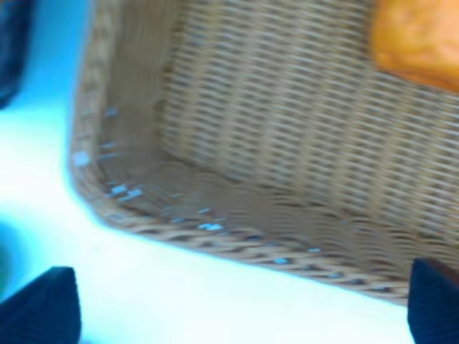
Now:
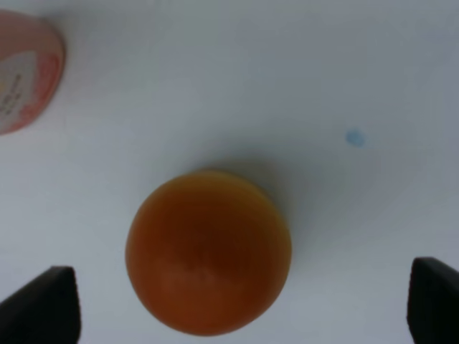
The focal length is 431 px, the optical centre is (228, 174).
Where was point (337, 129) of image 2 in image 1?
out of view
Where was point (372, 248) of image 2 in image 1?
out of view
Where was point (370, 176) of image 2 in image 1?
out of view
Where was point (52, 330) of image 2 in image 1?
on the gripper
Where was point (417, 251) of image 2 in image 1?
out of view
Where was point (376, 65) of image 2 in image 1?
out of view
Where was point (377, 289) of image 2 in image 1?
out of view
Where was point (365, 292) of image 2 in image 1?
out of view
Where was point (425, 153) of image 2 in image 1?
out of view
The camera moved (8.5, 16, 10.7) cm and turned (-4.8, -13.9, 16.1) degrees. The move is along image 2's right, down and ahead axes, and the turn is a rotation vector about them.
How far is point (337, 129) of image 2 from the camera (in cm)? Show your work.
Same point in image 1: out of view, so can't triangulate
Depth ≈ 19.3 cm
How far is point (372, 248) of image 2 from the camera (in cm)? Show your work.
Same point in image 1: out of view, so can't triangulate
Depth ≈ 19.9 cm
